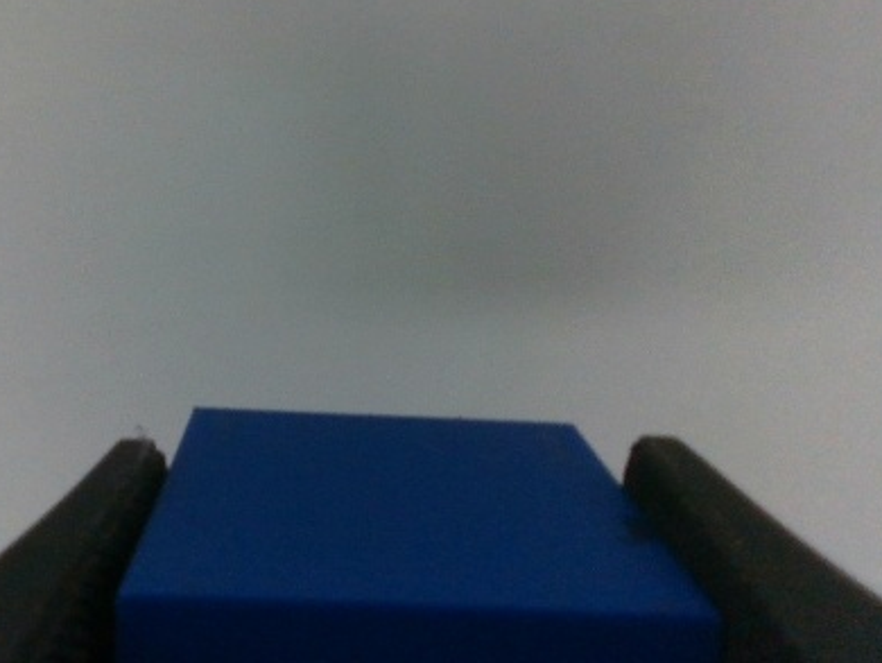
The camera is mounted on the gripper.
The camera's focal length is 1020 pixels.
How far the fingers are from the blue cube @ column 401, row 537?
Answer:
0.7 inches
